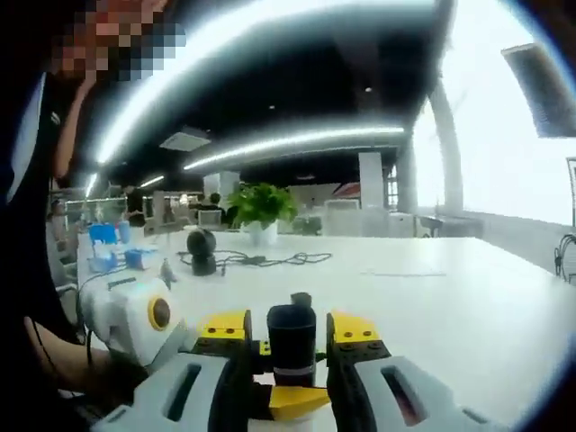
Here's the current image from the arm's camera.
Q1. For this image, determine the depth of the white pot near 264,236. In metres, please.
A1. It's about 0.913 metres away.

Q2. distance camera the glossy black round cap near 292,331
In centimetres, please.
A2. About 8.6 centimetres.

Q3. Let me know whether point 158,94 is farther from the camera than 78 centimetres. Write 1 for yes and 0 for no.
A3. 1

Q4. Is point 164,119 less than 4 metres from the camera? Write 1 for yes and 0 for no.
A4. 1

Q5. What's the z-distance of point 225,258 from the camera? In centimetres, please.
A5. It's roughly 70.3 centimetres from the lens.

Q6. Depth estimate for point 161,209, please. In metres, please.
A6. Point 161,209 sits about 4.228 metres away.

